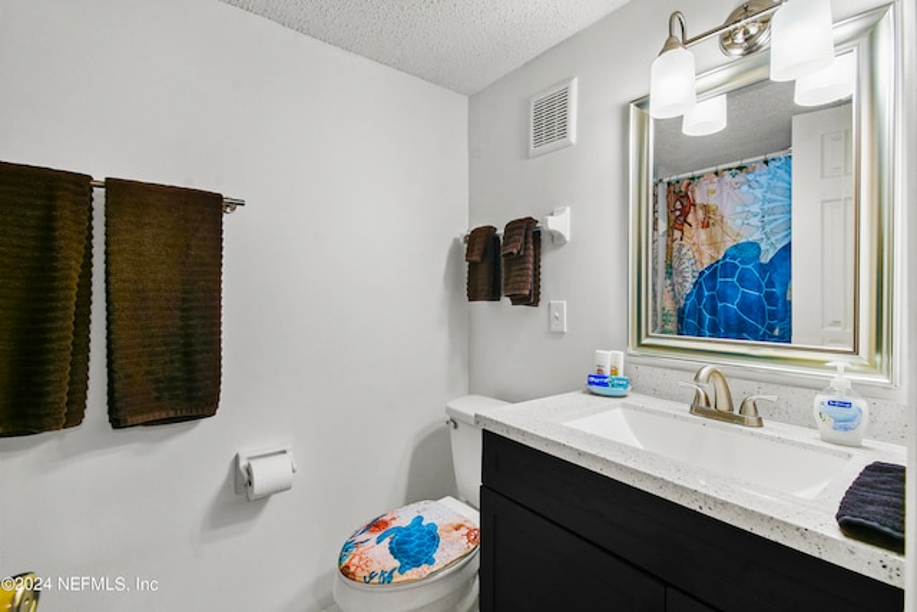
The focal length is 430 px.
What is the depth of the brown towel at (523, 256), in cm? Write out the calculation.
Endpoints: (521, 217), (521, 306)
Physical span ≈ 33.8 cm
Span in the image = 306 - 217 = 89 px
Depth = focal length × physical span / span in the image = 430 × 33.8 / 89 = 163.3 cm
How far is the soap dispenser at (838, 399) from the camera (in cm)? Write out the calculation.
Endpoints: (841, 361), (841, 445)
Physical span ≈ 17.2 cm
Span in the image = 445 - 361 = 84 px
Depth = focal length × physical span / span in the image = 430 × 17.2 / 84 = 88.0 cm
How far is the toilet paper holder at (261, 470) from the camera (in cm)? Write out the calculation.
Endpoints: (234, 471), (296, 471)
Physical span ≈ 20.6 cm
Span in the image = 296 - 234 = 62 px
Depth = focal length × physical span / span in the image = 430 × 20.6 / 62 = 142.9 cm
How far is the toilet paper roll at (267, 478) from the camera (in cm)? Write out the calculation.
Endpoints: (271, 453), (270, 496)
Physical span ≈ 14.1 cm
Span in the image = √((271 - 270)² + (496 - 453)²) = 43 px
Depth = focal length × physical span / span in the image = 430 × 14.1 / 43 = 141.0 cm
